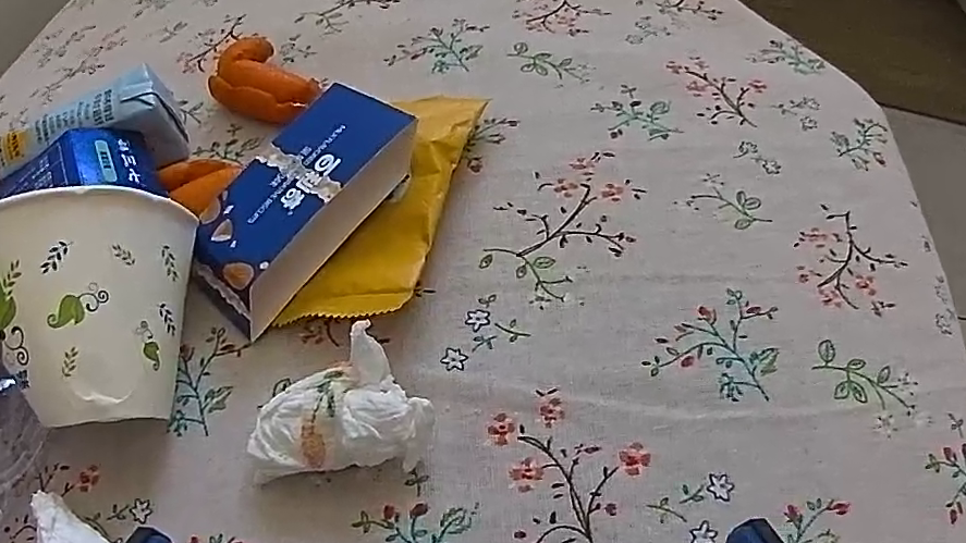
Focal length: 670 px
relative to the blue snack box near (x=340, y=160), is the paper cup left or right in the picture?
left

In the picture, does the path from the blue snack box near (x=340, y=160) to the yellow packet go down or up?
down

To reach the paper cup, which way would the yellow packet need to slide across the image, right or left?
left

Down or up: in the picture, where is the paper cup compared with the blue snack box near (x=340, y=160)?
down

